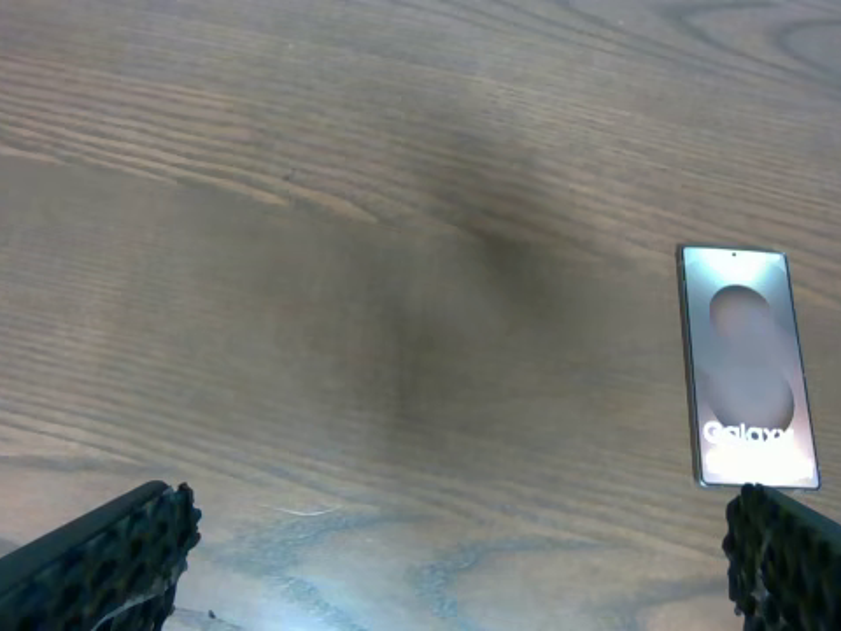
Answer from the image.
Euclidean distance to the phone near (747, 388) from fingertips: 13 inches.
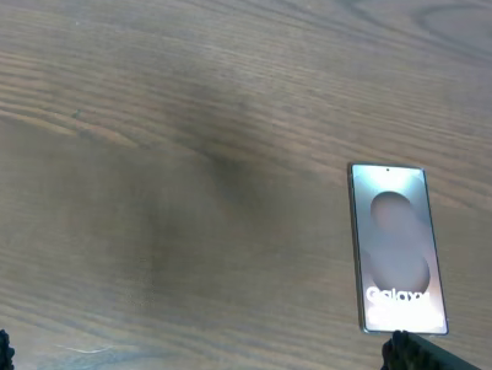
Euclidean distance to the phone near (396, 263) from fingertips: 13 inches.
